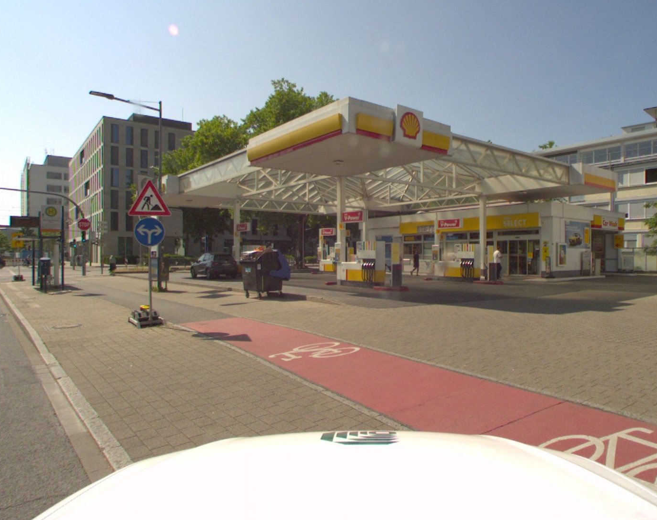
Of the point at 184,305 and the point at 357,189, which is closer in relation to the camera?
the point at 184,305

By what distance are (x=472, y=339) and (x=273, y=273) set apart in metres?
8.25

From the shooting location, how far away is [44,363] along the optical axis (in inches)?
279

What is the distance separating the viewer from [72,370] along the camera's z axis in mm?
6585

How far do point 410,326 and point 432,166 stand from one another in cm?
2096

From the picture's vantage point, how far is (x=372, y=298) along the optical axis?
571 inches

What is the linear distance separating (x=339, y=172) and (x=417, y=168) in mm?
9543

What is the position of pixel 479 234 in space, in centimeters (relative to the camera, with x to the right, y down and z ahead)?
(933, -155, 2778)

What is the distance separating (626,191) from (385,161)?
3110 centimetres

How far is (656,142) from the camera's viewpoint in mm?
40651

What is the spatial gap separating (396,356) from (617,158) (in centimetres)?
4448

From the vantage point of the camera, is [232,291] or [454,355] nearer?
[454,355]

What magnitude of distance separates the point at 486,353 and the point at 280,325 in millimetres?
4429

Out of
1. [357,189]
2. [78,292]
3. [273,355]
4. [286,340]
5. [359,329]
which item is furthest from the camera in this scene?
[357,189]

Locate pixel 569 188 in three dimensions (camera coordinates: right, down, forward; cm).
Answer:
(1340, -390, 2484)

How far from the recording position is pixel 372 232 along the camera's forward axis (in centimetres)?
3726

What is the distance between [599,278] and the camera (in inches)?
1019

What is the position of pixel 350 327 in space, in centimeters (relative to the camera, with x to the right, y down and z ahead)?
(44, 128, 893)

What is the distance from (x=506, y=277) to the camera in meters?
26.7

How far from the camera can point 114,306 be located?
13.7 metres

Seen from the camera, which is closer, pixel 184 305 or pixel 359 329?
pixel 359 329

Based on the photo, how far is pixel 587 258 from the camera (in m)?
27.7

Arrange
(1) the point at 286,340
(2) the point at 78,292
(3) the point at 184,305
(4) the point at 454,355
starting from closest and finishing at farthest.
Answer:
(4) the point at 454,355, (1) the point at 286,340, (3) the point at 184,305, (2) the point at 78,292
